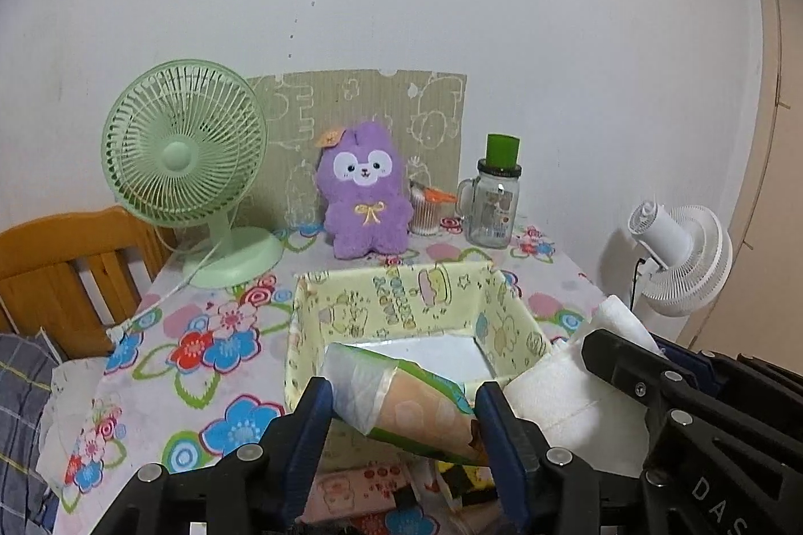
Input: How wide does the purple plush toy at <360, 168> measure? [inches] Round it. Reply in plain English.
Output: For the purple plush toy at <360, 168>, the width is 5 in.
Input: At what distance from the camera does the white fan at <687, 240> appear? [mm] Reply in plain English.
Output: Looking through the camera, the white fan at <687, 240> is about 594 mm away.
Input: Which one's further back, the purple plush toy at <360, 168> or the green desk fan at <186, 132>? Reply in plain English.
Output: Ranking the purple plush toy at <360, 168> and the green desk fan at <186, 132> by depth, the farther comes out as the purple plush toy.
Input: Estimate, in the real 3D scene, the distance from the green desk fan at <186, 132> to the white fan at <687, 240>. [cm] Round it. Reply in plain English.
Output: Taking depth into account, the green desk fan at <186, 132> and the white fan at <687, 240> are 93 cm apart.
